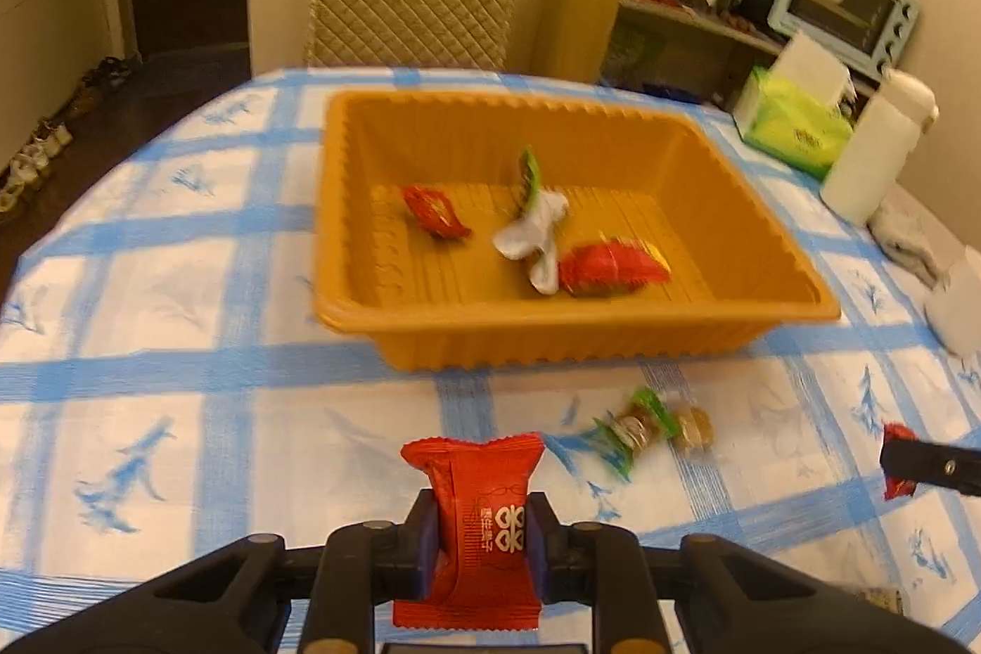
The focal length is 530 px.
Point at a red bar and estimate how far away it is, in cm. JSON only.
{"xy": [605, 268], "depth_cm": 26.1}
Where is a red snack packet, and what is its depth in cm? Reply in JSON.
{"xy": [478, 528], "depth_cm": 13.8}
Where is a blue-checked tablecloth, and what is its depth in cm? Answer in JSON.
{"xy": [148, 380], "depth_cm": 22.9}
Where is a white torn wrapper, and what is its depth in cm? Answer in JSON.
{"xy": [534, 240], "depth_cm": 28.8}
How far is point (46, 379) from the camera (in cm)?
21.5
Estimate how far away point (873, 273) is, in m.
0.411
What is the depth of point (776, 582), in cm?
7.4
